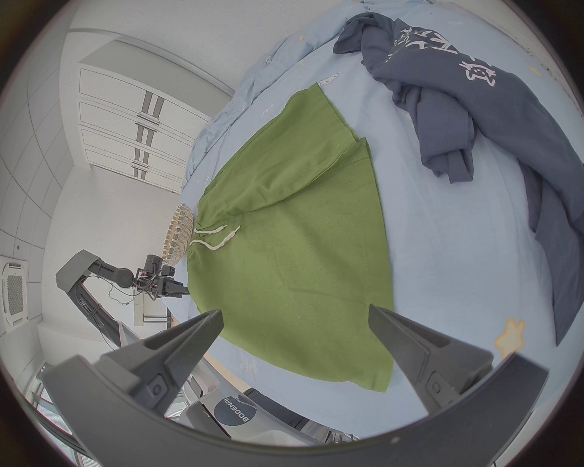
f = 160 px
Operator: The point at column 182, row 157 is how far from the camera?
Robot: The distance from the camera to the point at column 182, row 157 is 56.6in.
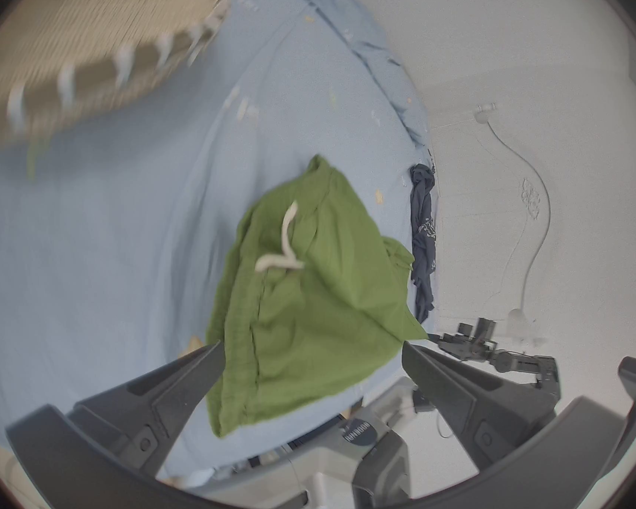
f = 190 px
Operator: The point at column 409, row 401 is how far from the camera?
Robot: The distance from the camera to the point at column 409, row 401 is 18.0in.
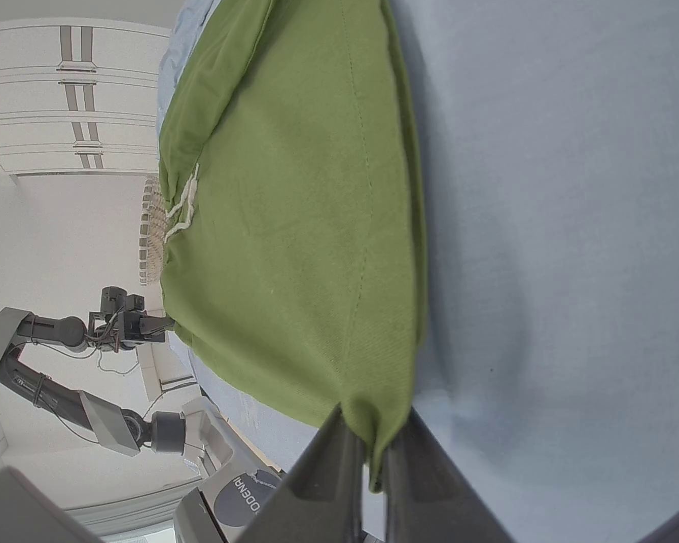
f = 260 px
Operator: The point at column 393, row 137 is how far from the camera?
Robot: The distance from the camera to the point at column 393, row 137 is 3.0in.
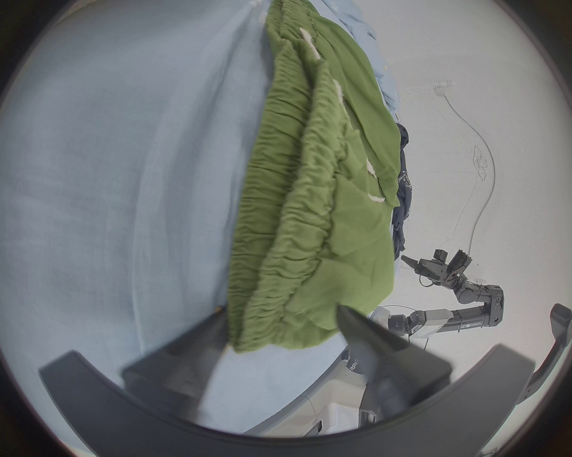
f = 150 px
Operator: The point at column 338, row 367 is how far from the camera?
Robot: The distance from the camera to the point at column 338, row 367 is 8.9in.
